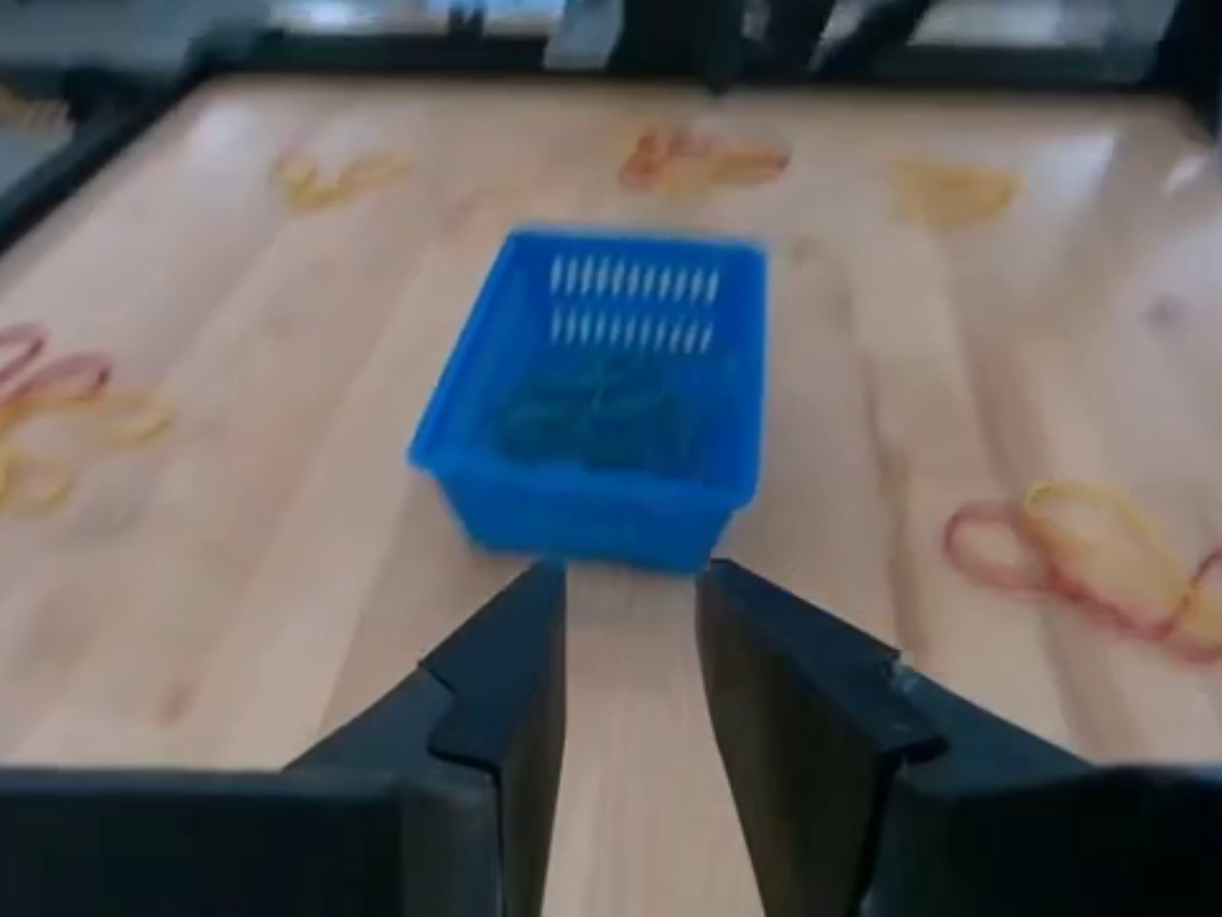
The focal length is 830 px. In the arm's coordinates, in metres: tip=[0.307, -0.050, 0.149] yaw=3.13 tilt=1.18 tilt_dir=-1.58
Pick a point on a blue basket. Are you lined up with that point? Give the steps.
Blue basket: pixel (599, 396)
Spot straight below the gripper: below the picture
Gap right in the picture: about 0.008 m
Gap up in the picture: about 0.215 m
Picture right, in the arm's axes = (cos(yaw), sin(yaw)) = (cos(3.13), sin(3.13)) = (-1.000, 0.012)
Picture up, in the arm's axes = (-sin(yaw), cos(yaw)) = (-0.012, -1.000)
Move = gap right * picture right + gap up * picture up = 0.008 * (-1.000, 0.012) + 0.215 * (-0.012, -1.000) = (-0.011, -0.215) m
Goal = tip + move = (0.307, -0.050) + (-0.011, -0.215) = (0.296, -0.265) m
Distance to move = sqrt((-0.011)^2 + (-0.215)^2) = 0.215 m
Lined up (within 0.02 m)? 0.215 >= 0.02, so no
